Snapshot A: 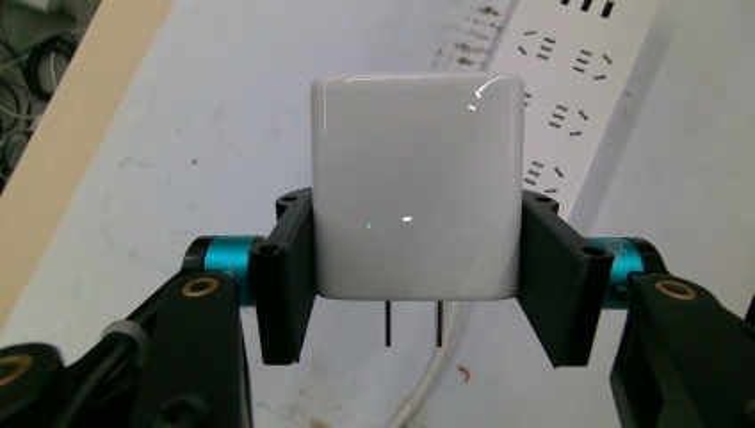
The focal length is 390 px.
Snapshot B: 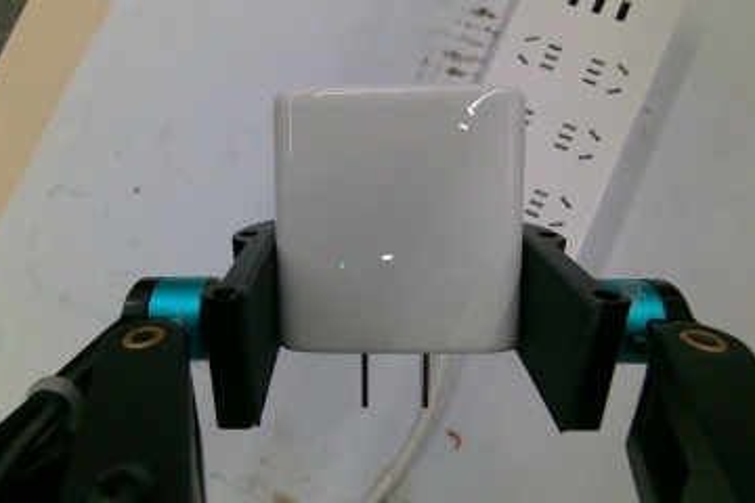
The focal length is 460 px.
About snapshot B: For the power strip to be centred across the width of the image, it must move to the left.
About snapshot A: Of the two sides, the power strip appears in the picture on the right.
